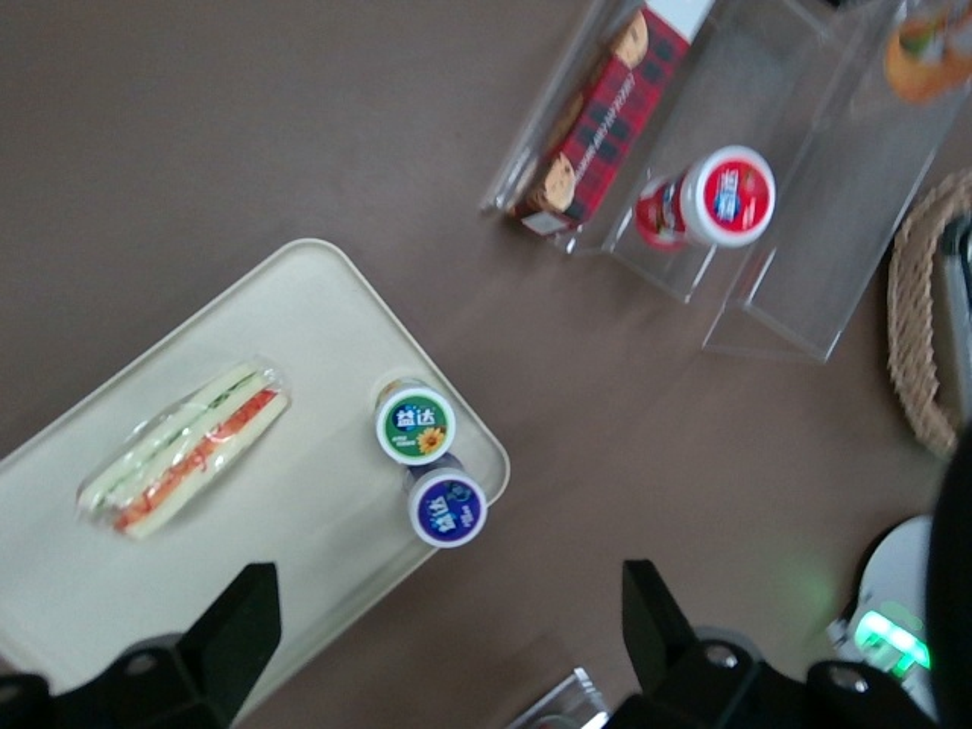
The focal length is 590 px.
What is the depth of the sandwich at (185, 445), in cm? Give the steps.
True size ≈ 15.2 cm
Edges: (101, 521), (271, 368)
Size in pixels = √((271 − 101)² + (521 − 368)²) = 229 px
Distance = focal length × true size / size in pixels = 590 × 15.2 / 229 = 39.2 cm
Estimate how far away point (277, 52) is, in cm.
43.8
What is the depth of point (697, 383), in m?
0.537
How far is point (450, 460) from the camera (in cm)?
46.4
